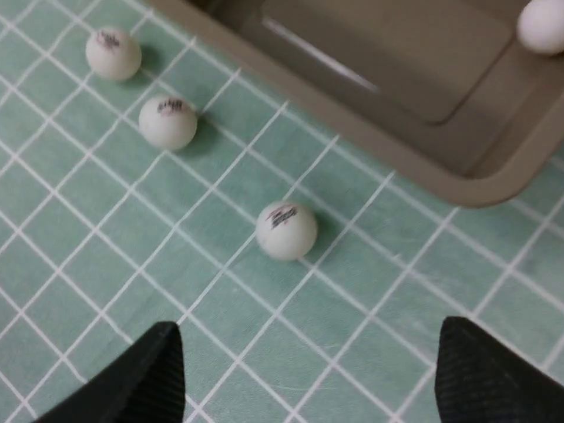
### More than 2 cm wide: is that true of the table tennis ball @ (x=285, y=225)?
yep

